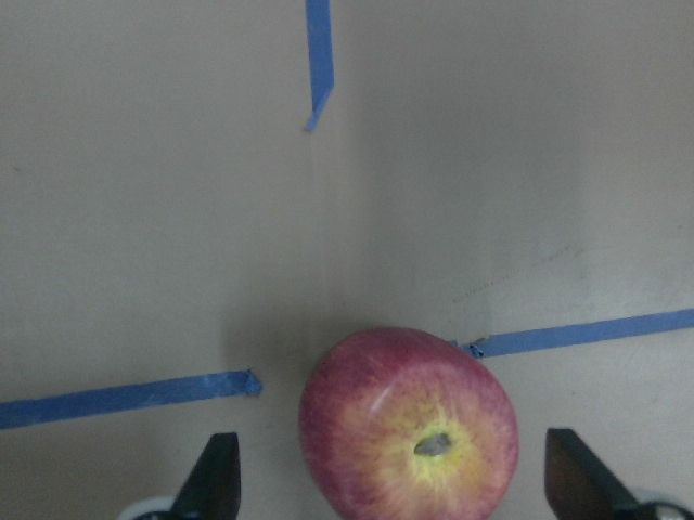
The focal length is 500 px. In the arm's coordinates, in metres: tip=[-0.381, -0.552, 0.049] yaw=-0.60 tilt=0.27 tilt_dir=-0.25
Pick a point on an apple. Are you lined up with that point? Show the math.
Apple: at (408, 430)
Where the gripper would land: (388, 442)
Gap right in the picture ~ 0.004 m
Gap up in the picture ~ 0.005 m
Picture right, in the arm's axes = (cos(yaw), sin(yaw)) = (cos(-0.60), sin(-0.60)) = (0.825, -0.565)
Picture up, in the arm's axes = (-sin(yaw), cos(yaw)) = (0.565, 0.825)
Move = gap right * picture right + gap up * picture up = 0.004 * (0.825, -0.565) + 0.005 * (0.565, 0.825) = (0.006, 0.002) m
New position = tip + move = (-0.381, -0.552) + (0.006, 0.002) = (-0.375, -0.550) m
Length of the move = sqrt(0.006**2 + 0.002**2) = 0.006 m
Lined up (within 0.02 m)? 0.006 < 0.02, so yes
